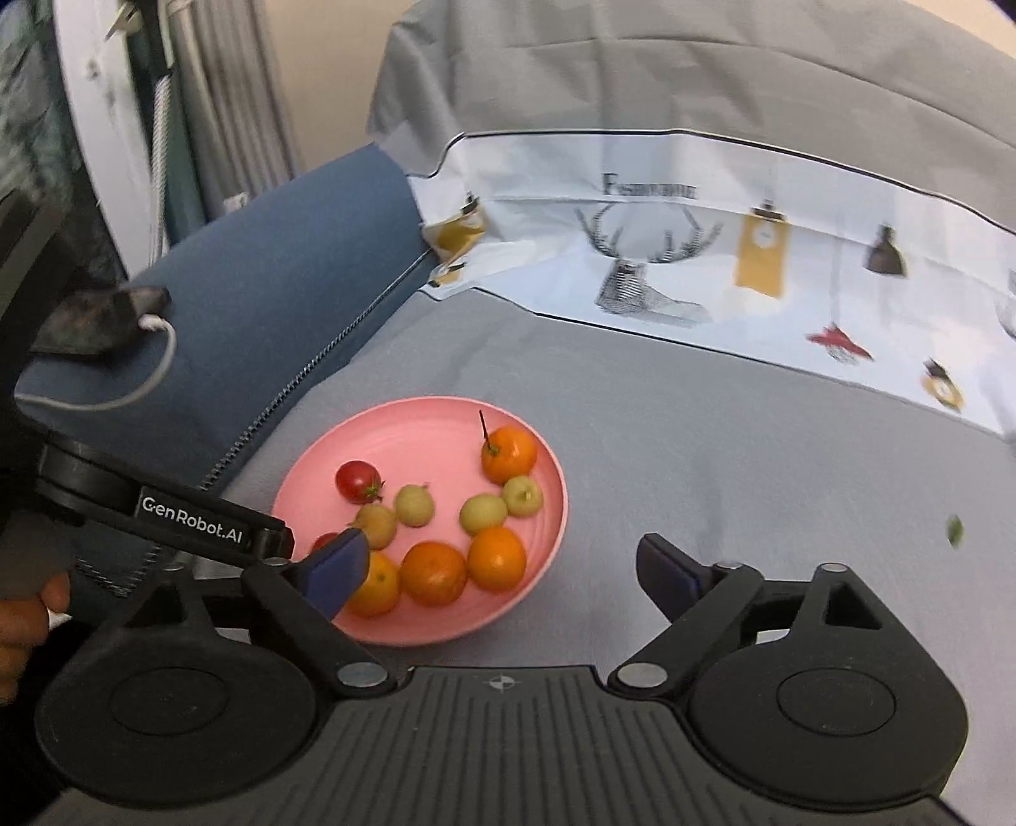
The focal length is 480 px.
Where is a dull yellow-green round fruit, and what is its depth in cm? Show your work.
Location: (481, 511)
Endpoints: (459, 520), (505, 504)
Span in pixels = √((505 − 459)² + (520 − 504)²) = 49 px
Real span ≈ 3.1 cm
Depth = focal length × real span ÷ span in pixels = 480 × 3.1 ÷ 49 = 30.4 cm
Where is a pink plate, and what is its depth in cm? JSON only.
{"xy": [425, 440], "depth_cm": 36.3}
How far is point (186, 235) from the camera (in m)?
0.666
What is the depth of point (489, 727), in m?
0.048
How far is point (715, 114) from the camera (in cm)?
42.6
